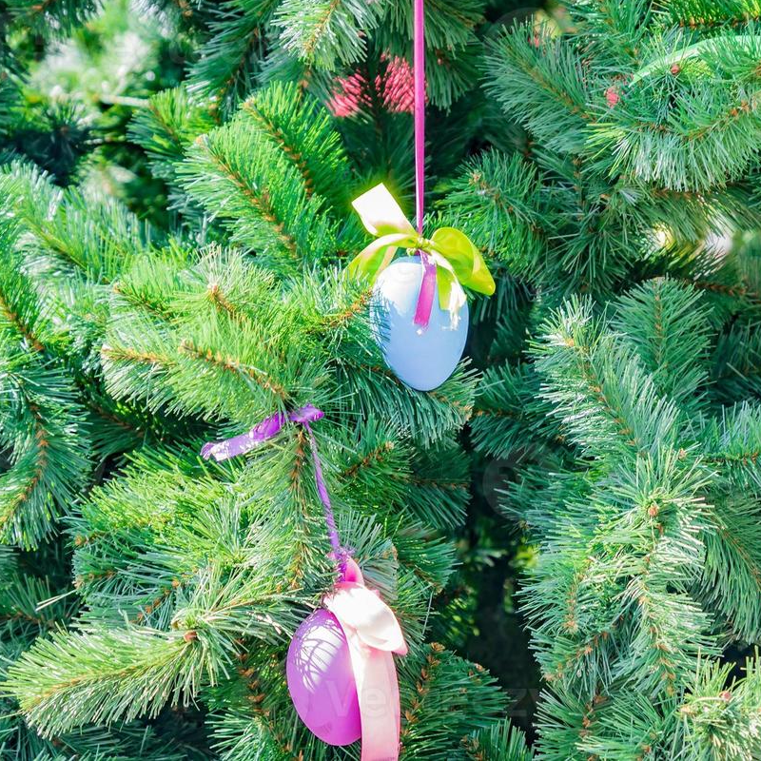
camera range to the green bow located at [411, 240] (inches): 28.6
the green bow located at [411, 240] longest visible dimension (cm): 6.8
